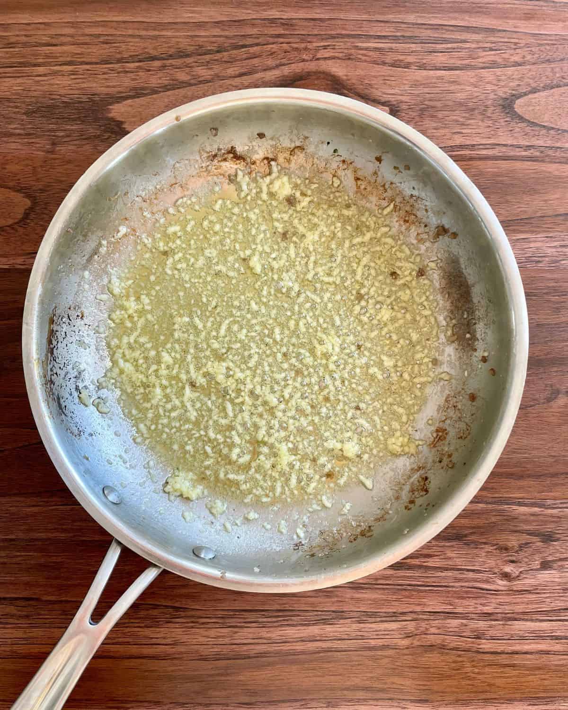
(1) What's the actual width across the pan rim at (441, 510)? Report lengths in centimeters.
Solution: 27.5 centimeters
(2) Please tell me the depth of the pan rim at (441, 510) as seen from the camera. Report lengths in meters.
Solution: 0.370 meters
